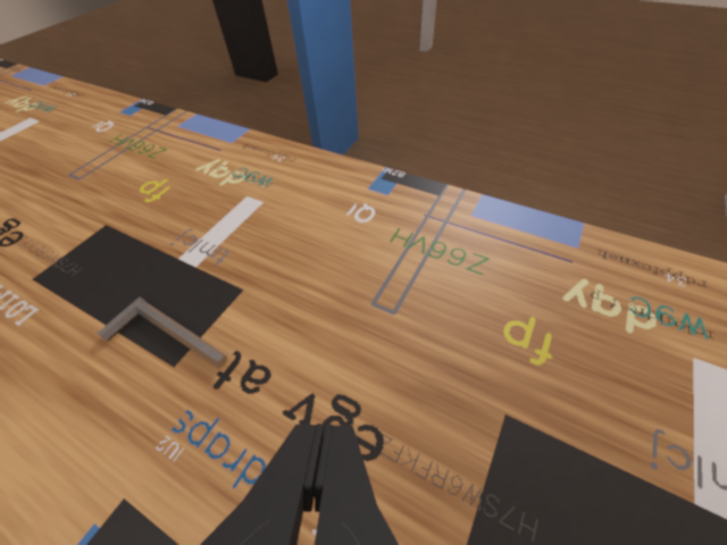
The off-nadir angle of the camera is 39 degrees.
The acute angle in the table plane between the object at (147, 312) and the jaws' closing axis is 30 degrees.
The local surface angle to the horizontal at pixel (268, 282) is 0 degrees.
